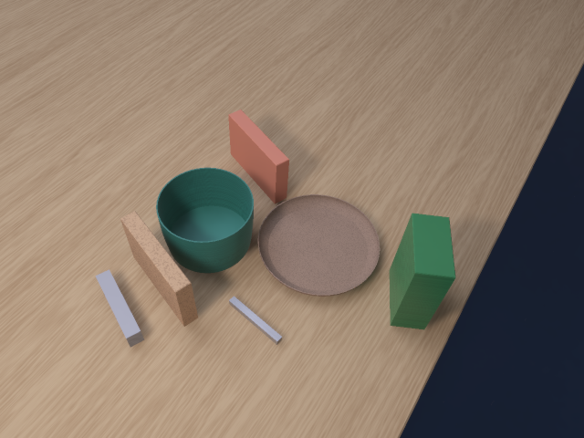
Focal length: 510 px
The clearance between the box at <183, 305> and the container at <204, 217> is 1.6 cm.
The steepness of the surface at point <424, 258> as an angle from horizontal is 0 deg.
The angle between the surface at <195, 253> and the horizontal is 88 deg.
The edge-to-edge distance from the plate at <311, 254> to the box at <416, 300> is 1.8 cm.
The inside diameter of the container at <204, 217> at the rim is 11.3 cm.
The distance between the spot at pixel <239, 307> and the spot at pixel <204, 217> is 14.8 cm.
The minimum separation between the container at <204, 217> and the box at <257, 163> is 4.6 cm.
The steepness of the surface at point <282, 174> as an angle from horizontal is 90 deg.
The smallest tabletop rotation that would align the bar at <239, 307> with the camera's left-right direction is 41 deg.
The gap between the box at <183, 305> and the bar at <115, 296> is 3.5 cm.
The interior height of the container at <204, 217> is 7.1 cm.
